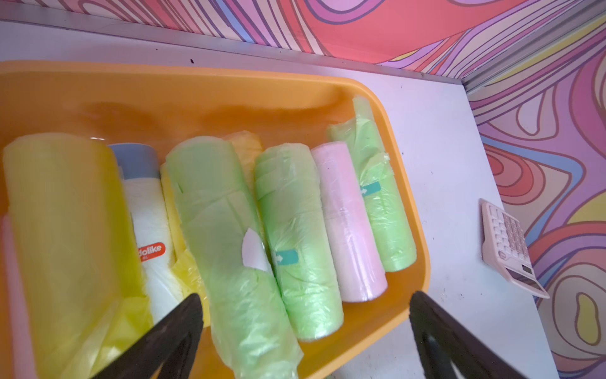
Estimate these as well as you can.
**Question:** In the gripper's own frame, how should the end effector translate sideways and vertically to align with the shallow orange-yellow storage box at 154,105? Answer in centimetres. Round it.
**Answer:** Shift 13cm to the left and 6cm up.

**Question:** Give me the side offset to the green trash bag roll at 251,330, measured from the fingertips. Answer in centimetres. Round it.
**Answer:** 3cm to the left, roughly.

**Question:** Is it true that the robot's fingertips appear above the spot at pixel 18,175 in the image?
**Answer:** No.

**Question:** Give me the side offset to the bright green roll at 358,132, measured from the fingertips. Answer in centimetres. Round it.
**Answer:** 6cm to the right, roughly.

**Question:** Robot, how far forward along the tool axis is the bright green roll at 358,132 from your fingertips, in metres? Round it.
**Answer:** About 0.15m.

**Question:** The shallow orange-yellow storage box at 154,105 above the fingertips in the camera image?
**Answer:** Yes.

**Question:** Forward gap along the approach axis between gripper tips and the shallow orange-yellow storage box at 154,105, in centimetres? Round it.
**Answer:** It's 13cm.

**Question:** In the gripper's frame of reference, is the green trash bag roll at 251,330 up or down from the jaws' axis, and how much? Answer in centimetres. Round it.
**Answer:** You'd move 4cm down.

